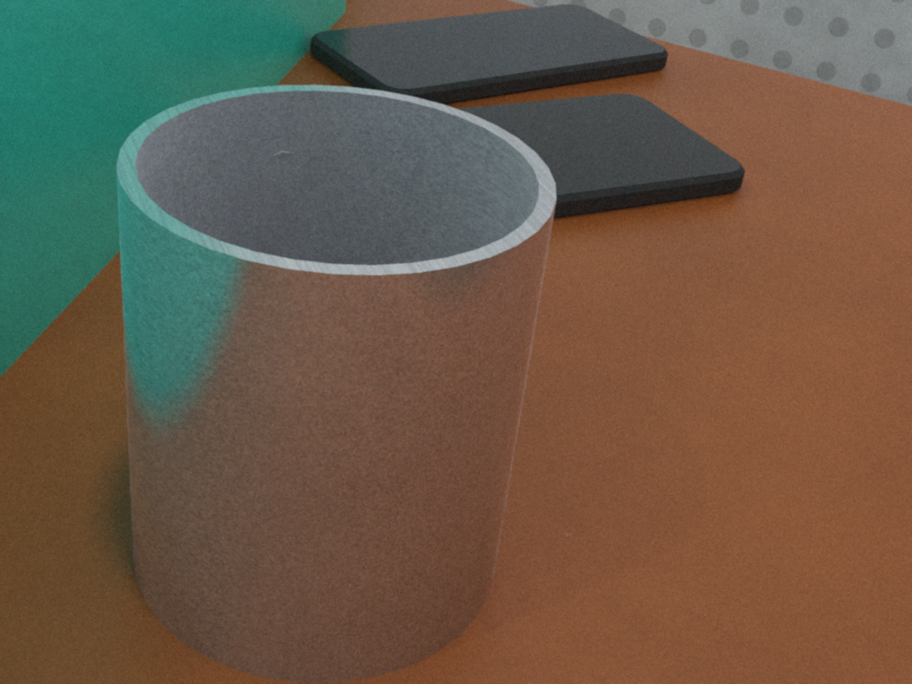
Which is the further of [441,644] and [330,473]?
[441,644]

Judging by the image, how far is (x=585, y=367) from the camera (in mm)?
331

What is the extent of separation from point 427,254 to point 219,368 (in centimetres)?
7.3

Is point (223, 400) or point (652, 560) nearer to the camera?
point (223, 400)

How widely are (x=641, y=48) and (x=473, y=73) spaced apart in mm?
89

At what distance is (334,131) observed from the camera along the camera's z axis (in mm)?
249

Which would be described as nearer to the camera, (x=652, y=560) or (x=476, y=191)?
(x=476, y=191)

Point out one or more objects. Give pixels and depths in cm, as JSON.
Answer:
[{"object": "phone", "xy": [487, 53], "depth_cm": 50.6}]

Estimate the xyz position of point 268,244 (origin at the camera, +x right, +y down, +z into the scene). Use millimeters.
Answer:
(-39, -20, 258)

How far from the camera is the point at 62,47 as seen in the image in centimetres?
29.8

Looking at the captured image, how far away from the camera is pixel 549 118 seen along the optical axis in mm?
454

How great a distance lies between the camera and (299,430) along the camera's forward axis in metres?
0.200

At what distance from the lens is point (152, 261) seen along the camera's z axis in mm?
196

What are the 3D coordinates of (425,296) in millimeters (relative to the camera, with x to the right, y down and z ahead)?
(-5, -7, 190)

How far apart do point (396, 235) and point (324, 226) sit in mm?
15

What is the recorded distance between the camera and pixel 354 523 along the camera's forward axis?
21.1 centimetres

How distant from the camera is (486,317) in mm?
200

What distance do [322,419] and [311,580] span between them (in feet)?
0.114
